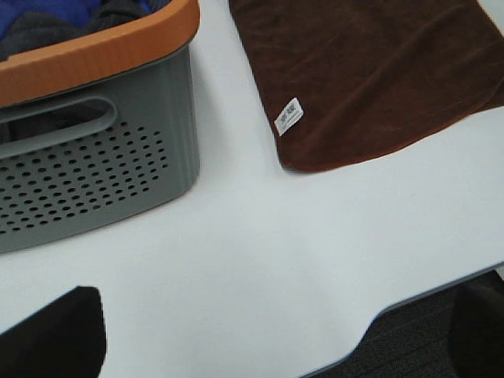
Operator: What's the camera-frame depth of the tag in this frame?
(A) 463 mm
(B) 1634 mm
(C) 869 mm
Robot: (A) 463 mm
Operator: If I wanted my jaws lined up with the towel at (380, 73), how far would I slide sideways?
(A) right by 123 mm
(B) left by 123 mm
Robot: (A) right by 123 mm
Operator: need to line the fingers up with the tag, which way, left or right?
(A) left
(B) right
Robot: (B) right
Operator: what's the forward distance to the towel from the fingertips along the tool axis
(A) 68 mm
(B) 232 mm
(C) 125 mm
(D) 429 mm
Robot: (D) 429 mm
